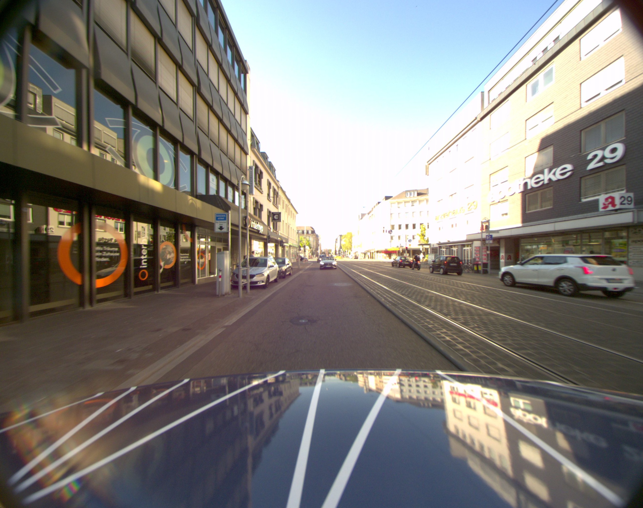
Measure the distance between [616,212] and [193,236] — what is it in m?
22.2

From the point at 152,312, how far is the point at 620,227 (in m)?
20.8

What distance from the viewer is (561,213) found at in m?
15.8

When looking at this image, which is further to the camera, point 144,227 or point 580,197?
point 580,197

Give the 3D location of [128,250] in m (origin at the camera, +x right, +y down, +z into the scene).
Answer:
(-6.48, -0.21, 7.51)

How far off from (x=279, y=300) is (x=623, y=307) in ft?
37.0

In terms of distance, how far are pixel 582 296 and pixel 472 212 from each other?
2043 cm

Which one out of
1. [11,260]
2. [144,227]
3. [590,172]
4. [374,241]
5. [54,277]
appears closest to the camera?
[11,260]

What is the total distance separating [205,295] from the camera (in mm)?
9330

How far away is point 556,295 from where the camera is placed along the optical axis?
30.9 feet

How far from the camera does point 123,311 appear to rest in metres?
6.59

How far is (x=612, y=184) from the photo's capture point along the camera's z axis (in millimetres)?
13039

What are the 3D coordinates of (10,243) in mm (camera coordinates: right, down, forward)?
(-6570, -270, 4754)

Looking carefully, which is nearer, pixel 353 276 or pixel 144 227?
pixel 144 227

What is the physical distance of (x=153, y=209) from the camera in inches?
263

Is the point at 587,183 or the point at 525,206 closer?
the point at 587,183

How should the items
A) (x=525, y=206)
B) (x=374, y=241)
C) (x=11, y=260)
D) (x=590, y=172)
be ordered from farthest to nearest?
(x=374, y=241) → (x=525, y=206) → (x=590, y=172) → (x=11, y=260)

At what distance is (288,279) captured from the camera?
51.7ft

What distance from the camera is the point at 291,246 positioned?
142ft

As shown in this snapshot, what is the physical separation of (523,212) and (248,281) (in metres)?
22.4

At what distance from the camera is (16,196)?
480 centimetres

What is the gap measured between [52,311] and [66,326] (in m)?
0.99

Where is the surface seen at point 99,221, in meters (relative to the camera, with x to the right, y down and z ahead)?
(-7.40, -1.15, 7.49)
